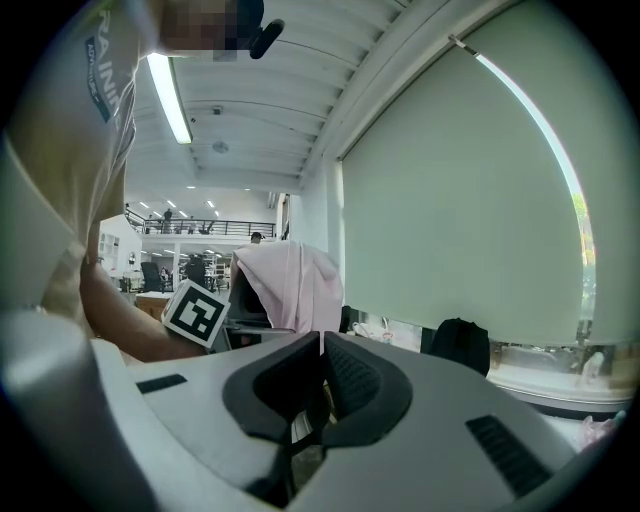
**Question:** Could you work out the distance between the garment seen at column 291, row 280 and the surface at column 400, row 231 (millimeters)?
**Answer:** 969 mm.

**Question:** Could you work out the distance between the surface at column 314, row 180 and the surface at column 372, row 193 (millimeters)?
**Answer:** 1138 mm.

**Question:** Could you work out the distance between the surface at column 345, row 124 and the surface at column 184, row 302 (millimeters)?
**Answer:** 1893 mm.

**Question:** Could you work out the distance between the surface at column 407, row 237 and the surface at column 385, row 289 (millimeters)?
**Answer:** 439 mm.

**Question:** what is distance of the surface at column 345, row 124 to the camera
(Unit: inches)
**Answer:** 51.1 in.

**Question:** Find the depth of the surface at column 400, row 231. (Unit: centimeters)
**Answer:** 100.5 cm.

